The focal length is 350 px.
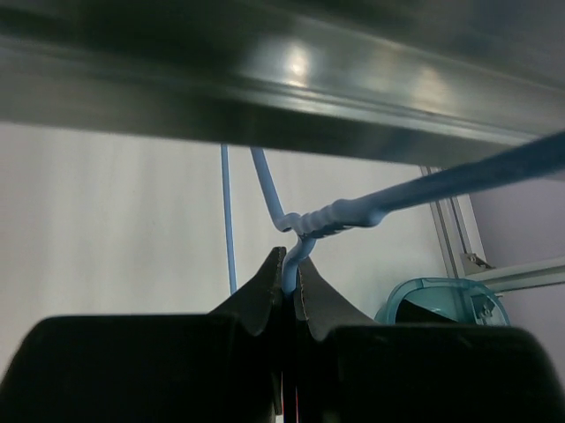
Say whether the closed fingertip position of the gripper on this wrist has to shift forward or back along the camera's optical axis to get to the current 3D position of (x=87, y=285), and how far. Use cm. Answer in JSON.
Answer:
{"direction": "forward", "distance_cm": 28.0}

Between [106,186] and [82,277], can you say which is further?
[106,186]

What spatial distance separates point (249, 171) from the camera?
574 millimetres

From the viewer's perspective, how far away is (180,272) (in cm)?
47.9

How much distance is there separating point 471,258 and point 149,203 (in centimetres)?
57.5

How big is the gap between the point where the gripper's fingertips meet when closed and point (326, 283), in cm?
4.9

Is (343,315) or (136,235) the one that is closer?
(343,315)

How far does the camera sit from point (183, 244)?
49.2 centimetres

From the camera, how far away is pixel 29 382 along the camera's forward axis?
0.099ft

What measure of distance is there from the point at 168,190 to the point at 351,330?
0.513 m

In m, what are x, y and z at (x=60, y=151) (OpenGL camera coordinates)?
(-0.312, 0.084, -0.470)

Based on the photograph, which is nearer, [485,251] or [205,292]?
[205,292]

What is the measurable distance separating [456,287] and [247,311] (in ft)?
1.910

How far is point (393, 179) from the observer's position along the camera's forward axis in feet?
2.292

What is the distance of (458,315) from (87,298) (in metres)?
0.612

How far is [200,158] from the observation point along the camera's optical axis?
0.549 m

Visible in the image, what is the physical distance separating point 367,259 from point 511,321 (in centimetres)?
37.2

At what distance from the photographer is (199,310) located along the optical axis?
0.471 metres

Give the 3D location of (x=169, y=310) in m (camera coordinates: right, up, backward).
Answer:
(-0.157, -0.131, -0.456)

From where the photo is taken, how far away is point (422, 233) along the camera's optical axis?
0.683 meters

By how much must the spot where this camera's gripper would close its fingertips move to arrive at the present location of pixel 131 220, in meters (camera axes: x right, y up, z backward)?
(-0.216, 0.007, -0.327)

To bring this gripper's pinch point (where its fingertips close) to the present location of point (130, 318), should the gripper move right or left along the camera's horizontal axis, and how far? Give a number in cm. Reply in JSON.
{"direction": "left", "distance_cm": 1.7}

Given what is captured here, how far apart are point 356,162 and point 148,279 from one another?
1.406 feet

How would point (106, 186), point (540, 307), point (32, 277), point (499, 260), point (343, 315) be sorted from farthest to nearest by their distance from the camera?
point (499, 260) > point (540, 307) > point (106, 186) > point (32, 277) > point (343, 315)

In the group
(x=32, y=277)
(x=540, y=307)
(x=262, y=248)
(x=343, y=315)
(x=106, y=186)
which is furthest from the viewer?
(x=540, y=307)

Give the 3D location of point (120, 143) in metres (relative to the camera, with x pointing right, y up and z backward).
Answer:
(-0.246, 0.102, -0.506)

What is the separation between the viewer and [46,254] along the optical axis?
0.424 metres
